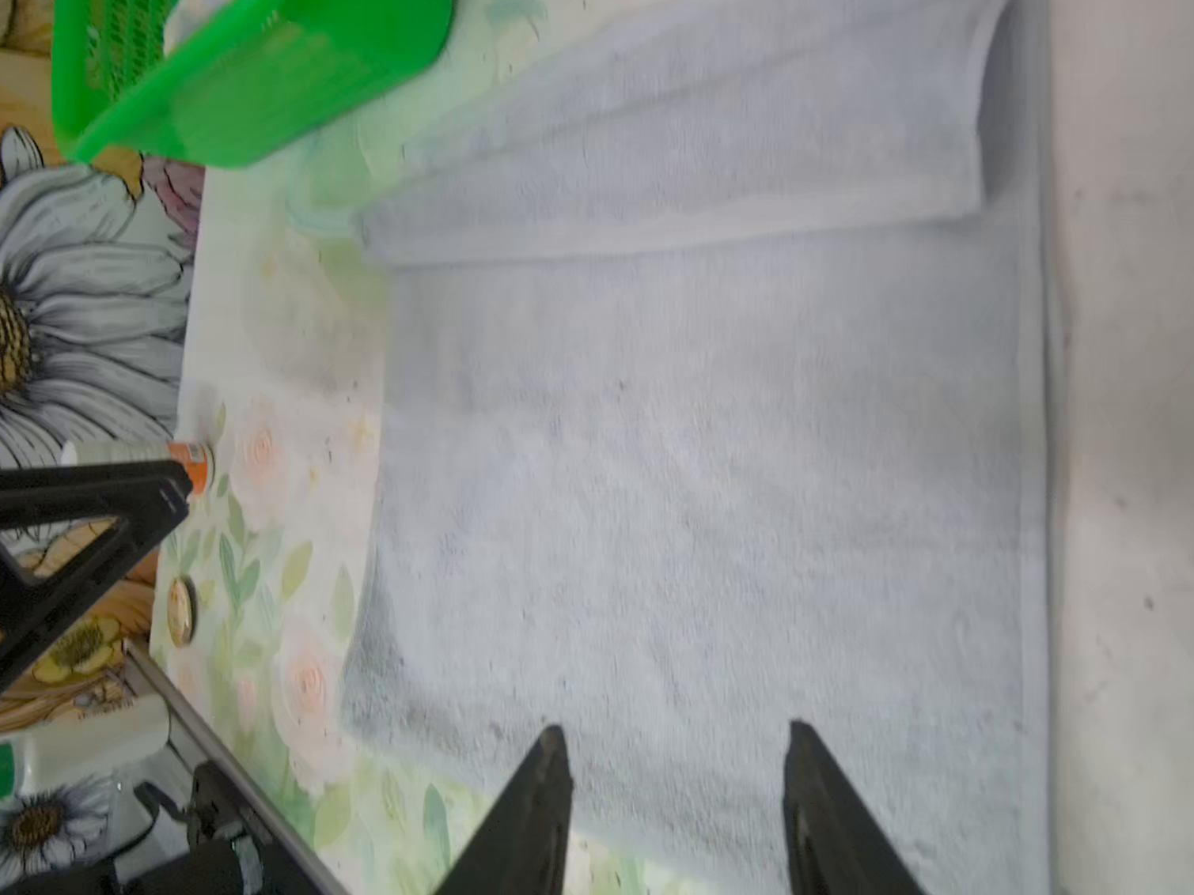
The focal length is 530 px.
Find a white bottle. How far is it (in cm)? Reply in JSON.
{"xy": [59, 752], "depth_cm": 44.3}
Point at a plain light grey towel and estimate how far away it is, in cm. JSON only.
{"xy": [708, 522], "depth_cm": 21.7}
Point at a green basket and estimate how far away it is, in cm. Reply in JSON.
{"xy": [334, 24], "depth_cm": 27.5}
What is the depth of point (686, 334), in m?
0.224
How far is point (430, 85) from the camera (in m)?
0.323
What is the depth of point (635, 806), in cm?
23.2
